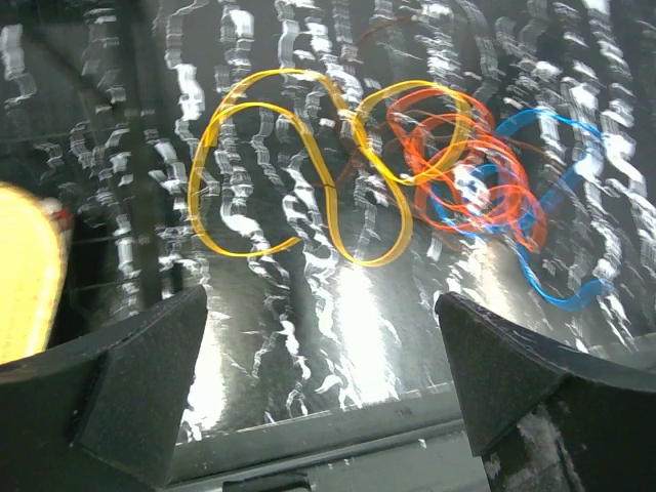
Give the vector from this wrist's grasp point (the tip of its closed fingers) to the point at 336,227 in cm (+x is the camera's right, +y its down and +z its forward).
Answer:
(0.8, -4.0, 21.3)

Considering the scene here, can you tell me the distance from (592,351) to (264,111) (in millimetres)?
388

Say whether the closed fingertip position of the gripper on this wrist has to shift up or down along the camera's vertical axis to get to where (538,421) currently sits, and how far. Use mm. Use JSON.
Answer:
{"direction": "down", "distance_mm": 17}

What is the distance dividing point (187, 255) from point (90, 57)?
0.636ft

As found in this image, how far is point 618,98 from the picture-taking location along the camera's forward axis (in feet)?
1.354

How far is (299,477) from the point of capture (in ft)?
1.116

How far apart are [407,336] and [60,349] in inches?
12.24

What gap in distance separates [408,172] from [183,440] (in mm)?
306

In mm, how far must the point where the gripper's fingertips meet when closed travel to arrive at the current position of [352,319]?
214

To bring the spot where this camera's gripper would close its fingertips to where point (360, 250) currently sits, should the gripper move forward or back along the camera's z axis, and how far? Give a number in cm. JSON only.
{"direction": "forward", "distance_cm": 21.4}

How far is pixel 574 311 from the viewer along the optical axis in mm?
386

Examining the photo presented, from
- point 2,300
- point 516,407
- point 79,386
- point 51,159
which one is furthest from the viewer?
point 51,159

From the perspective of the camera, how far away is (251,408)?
34.0 cm

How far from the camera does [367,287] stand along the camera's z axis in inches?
14.23

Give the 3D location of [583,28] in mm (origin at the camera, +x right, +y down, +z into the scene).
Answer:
(267, -232, 414)

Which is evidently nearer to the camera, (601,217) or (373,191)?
(373,191)

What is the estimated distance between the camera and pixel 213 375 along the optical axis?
0.338 metres

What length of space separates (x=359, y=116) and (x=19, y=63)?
297mm

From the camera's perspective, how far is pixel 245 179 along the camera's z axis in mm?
355

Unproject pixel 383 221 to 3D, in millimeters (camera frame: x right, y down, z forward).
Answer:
(50, -26, 369)

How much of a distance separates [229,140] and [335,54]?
0.430 ft

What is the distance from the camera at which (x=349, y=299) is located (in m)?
0.359

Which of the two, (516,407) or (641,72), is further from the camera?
(641,72)

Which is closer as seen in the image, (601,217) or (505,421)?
(505,421)

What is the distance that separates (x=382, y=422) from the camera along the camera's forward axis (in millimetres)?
357

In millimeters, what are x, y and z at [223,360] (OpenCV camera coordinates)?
(-90, 94, 340)

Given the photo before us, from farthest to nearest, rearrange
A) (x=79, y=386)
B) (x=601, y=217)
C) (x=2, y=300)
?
1. (x=601, y=217)
2. (x=2, y=300)
3. (x=79, y=386)
